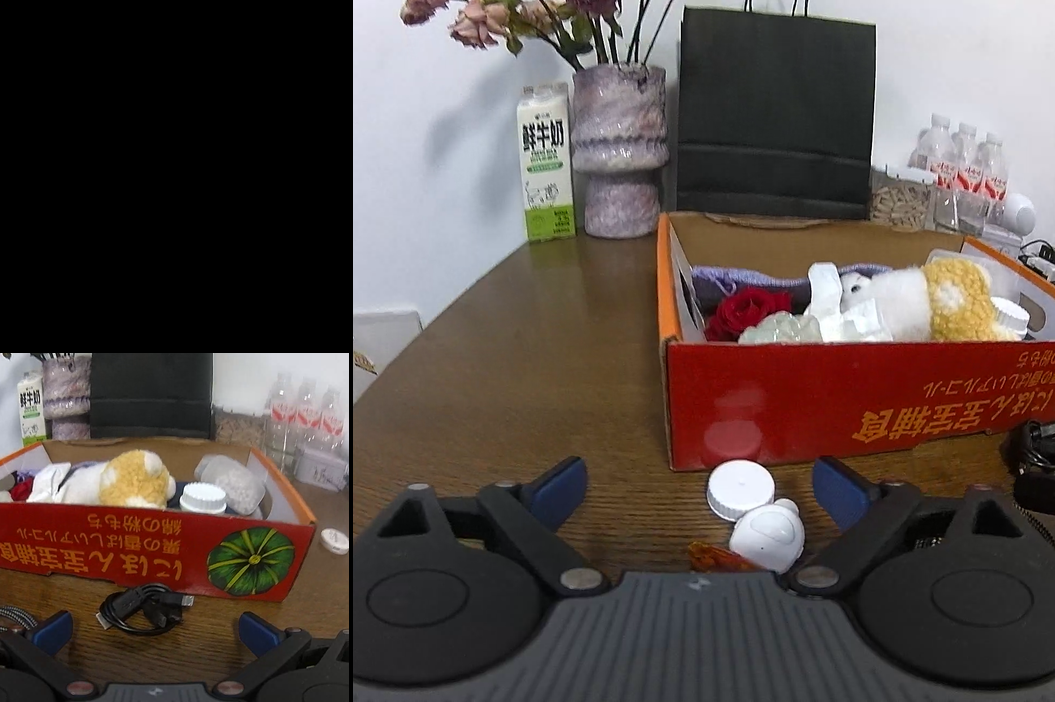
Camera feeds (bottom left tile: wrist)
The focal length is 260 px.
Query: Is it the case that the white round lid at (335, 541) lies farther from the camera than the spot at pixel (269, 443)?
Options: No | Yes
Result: No
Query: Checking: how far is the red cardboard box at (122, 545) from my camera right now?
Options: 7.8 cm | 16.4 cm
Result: 16.4 cm
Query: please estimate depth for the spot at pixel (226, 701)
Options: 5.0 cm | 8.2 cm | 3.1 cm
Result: 5.0 cm
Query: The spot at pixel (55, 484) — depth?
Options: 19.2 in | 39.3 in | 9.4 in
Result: 9.4 in
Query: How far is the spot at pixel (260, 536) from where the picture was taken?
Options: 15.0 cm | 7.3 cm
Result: 15.0 cm
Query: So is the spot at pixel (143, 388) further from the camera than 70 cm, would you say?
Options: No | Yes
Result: No
